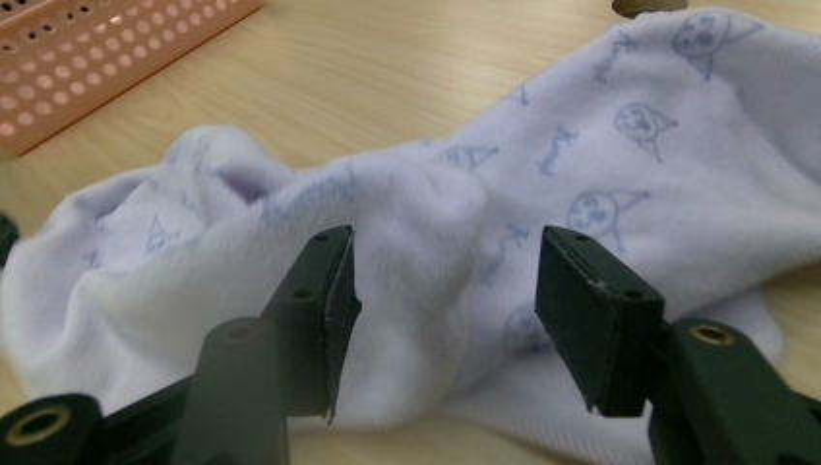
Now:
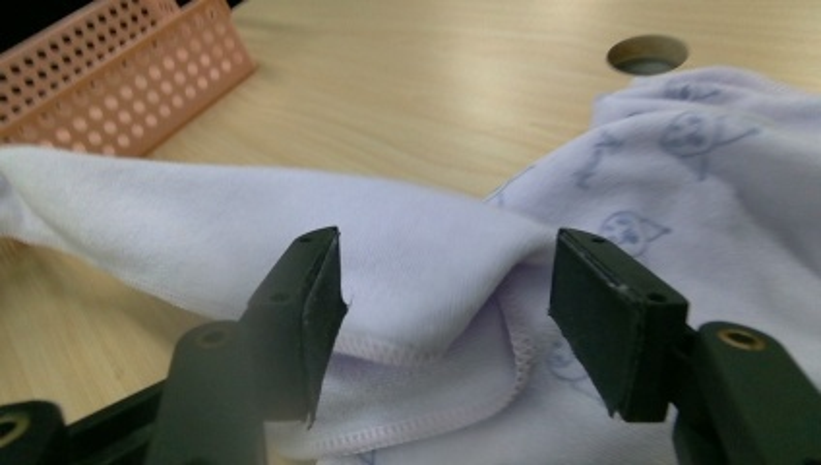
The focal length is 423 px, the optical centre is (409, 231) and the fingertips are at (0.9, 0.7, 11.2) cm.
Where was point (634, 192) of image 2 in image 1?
[646, 88]
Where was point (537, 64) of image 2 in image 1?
[541, 8]
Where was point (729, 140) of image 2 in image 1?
[736, 37]
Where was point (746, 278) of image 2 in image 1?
[743, 165]
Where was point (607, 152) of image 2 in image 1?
[623, 50]
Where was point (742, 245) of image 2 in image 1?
[739, 139]
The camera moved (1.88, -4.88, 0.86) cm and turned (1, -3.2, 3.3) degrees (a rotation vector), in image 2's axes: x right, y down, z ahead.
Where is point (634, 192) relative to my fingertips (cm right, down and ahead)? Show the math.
In image 1: (646, 88)
Lens distortion: small
With the camera's turn undone = (646, 88) rotated by (-1, 3.2, -3.3) degrees = (668, 77)
Parallax in y = 77 - 192 = -115 px
Pixels from centre = 77 - 231 = -154 px
Depth = (focal length * move down - pixels from centre * move ahead) / parallax = (423 * (-4.88) - (-154) * 0.86) / (-115) = (-2064.24 - (-132.44)) / (-115) = -1931.8 / (-115) = 16.8 cm
Right of the camera = (x - centre x) * depth / focal length = (634 - 409) * 16.8 / 423 = 8.9 cm
Down from the camera = (y - centre y) * depth / focal length = (192 - 231) * 16.8 / 423 = -1.5 cm
From the fingertips = (right, down, depth) - fingertips = (8.9, -1.5, 16.8) - (0.9, 0.7, 11.2) = (8.0, -2.2, 5.6) cm
Is that point where the fingertips would close? no
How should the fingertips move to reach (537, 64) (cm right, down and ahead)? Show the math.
In image 1: (541, 8)
Lens distortion: small
With the camera's turn undone = (541, 8) rotated by (-1, 3.2, -3.3) degrees = (553, 5)
Parallax in y = 5 - 64 = -59 px
Pixels from centre = 5 - 231 = -226 px
Depth = (focal length * move down - pixels from centre * move ahead) / parallax = (423 * (-4.88) - (-226) * 0.86) / (-59) = (-2064.24 - (-194.36)) / (-59) = -1869.88 / (-59) = 31.7 cm
Right of the camera = (x - centre x) * depth / focal length = (537 - 409) * 31.7 / 423 = 9.6 cm
Down from the camera = (y - centre y) * depth / focal length = (64 - 231) * 31.7 / 423 = -12.5 cm
From the fingertips = (right, down, depth) - fingertips = (9.6, -12.5, 31.7) - (0.9, 0.7, 11.2) = (8.7, -13.2, 20.5) cm
Is that point where the fingertips would close? no
